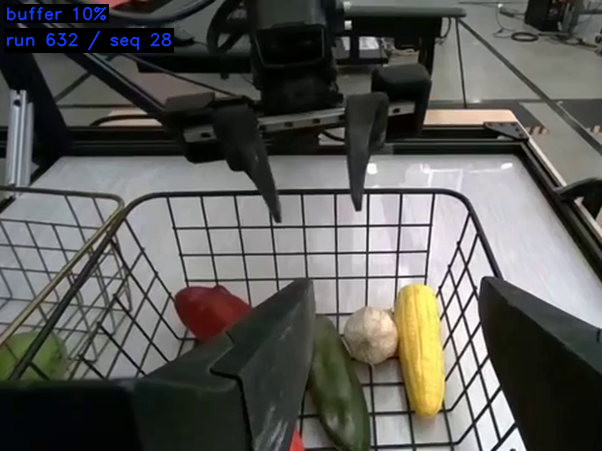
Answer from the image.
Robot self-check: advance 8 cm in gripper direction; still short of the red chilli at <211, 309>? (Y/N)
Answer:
Y
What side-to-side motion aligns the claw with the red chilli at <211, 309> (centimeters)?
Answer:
left: 13.1 cm
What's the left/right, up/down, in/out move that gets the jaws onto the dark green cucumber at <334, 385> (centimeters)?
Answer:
left: 3.0 cm; down: 16.8 cm; forward: 15.5 cm
